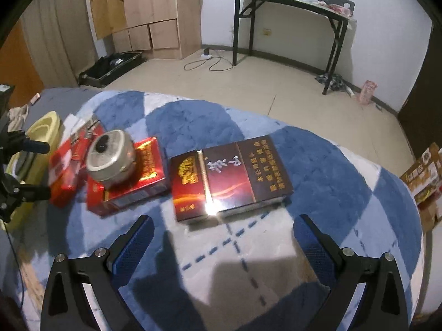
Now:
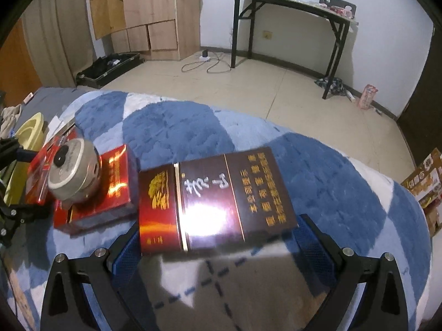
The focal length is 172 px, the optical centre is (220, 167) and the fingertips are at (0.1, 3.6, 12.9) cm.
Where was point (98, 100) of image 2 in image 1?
[115, 99]
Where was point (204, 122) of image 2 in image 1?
[219, 118]
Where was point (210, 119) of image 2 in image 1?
[223, 116]
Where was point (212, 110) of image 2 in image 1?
[223, 108]
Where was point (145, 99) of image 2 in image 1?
[163, 98]
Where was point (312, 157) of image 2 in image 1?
[306, 144]
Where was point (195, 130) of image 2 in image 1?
[212, 125]
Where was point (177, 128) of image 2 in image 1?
[197, 123]
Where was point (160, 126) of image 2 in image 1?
[182, 121]
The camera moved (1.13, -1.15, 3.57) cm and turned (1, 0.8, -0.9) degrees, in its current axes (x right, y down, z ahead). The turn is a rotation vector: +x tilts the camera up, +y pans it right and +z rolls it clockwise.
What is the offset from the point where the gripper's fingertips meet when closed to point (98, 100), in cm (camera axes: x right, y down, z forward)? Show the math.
Match in image 1: (115, 99)
Lens distortion: too large to triangulate
Estimated depth ≈ 21.2 cm
Right of the camera ≈ -19.9 cm
Down from the camera ≈ -11.0 cm
From the fingertips = (right, down, depth) − fingertips = (-19.9, -11.0, 21.2) − (0.1, 3.6, 12.9) = (-20.0, -14.6, 8.3) cm
Would closing now pinch that exact spot? no
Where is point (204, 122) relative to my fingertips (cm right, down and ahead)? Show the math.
Match in image 1: (219, 118)
Lens distortion: small
Without the rotation = (219, 118) rotated by (-1, -0.8, 0.9) degrees = (217, 121)
Disparity in x = 217 − 204 = 13 px
Pixels from centre = 217 − 220 = -3 px
Depth = (focal length × move right − pixels from centre × move ahead) ÷ disparity = (172 × 1.13 − (-3) × 3.57) ÷ 13 = (194.36 − (-10.71)) ÷ 13 = 205.07 ÷ 13 = 15.8 cm
Right of the camera = (x − centre x) × depth ÷ focal length = (204 − 220) × 15.8 ÷ 172 = -1.5 cm
Down from the camera = (y − centre y) × depth ÷ focal length = (122 − 167) × 15.8 ÷ 172 = -4.1 cm
From the fingertips = (right, down, depth) − fingertips = (-1.5, -4.1, 15.8) − (0.1, 3.6, 12.9) = (-1.6, -7.7, 2.9) cm
Would closing now pinch that exact spot? no
